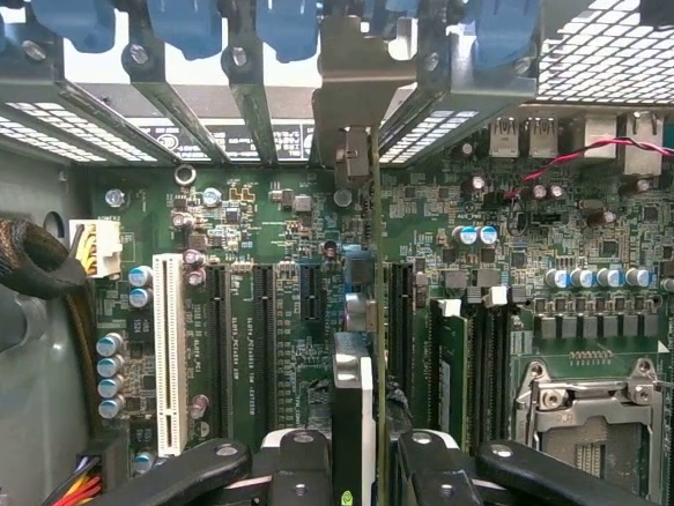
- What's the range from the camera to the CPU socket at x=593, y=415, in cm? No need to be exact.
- Roughly 22 cm
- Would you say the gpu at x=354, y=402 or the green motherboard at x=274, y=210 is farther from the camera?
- The green motherboard
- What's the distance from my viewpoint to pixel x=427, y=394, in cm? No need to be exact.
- Roughly 21 cm
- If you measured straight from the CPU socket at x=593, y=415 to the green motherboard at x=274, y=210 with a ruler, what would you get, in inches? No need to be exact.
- Roughly 7 in
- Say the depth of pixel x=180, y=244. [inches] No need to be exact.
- Roughly 8 in
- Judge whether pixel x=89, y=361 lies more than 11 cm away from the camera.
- Yes
